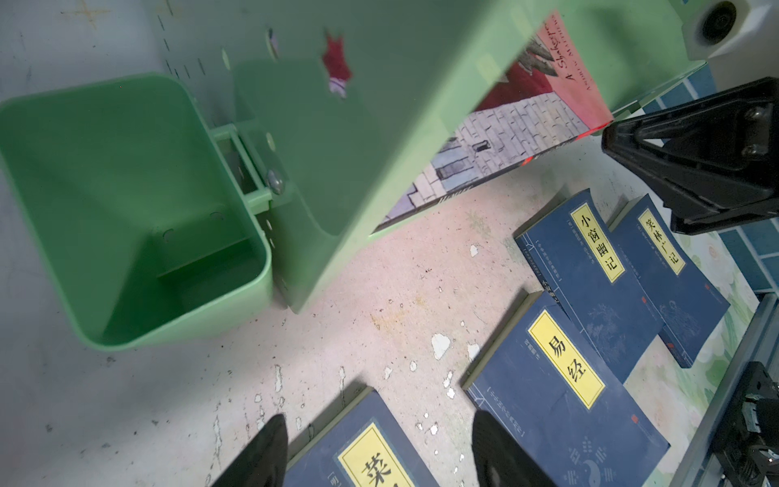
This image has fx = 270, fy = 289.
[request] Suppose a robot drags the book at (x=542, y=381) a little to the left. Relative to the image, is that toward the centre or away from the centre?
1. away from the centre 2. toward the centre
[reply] 2. toward the centre
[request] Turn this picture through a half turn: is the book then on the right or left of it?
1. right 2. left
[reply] 2. left
